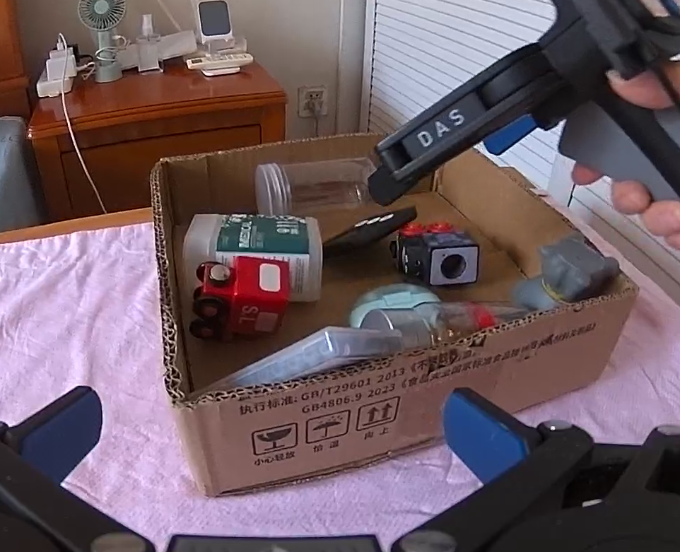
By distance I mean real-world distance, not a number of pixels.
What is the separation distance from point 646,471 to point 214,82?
1.007 m

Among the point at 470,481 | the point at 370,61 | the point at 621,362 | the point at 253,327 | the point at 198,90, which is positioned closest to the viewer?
the point at 470,481

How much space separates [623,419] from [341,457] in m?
0.183

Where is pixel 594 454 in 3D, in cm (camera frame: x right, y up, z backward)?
(4.9, -3.4, -8.8)

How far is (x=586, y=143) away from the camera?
208mm

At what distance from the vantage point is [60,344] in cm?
31.0

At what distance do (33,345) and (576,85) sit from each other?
341 mm

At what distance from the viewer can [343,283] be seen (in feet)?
1.168

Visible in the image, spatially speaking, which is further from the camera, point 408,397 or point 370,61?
point 370,61

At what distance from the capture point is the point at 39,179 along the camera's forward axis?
2.861 feet

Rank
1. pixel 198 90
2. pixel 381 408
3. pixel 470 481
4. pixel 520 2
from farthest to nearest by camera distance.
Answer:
pixel 198 90
pixel 520 2
pixel 470 481
pixel 381 408

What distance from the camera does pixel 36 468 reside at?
0.235 feet

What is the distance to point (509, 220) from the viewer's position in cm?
38.0

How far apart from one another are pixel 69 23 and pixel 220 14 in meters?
0.374

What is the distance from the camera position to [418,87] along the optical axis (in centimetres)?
112.0

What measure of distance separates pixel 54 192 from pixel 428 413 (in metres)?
0.849

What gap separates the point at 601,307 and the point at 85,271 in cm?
35.4

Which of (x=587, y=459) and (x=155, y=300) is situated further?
(x=155, y=300)

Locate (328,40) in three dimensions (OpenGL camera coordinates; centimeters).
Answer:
(-1.9, 61.6, -129.2)

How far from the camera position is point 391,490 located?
252 millimetres

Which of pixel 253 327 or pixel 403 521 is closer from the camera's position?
pixel 403 521

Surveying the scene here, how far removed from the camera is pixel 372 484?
25.3 cm

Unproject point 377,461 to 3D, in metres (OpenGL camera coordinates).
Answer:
(0.021, -0.095, -0.260)
